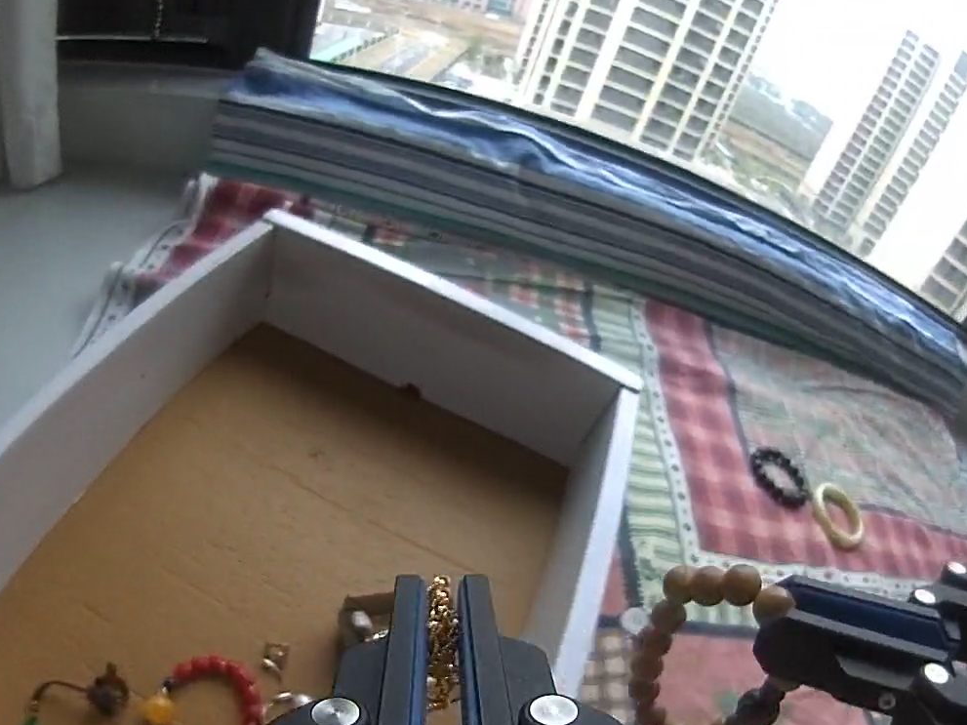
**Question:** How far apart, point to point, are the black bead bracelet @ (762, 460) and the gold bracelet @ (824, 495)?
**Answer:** 88 mm

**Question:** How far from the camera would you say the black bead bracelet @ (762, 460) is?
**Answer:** 560 mm

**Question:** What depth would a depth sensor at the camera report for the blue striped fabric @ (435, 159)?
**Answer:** 608 mm

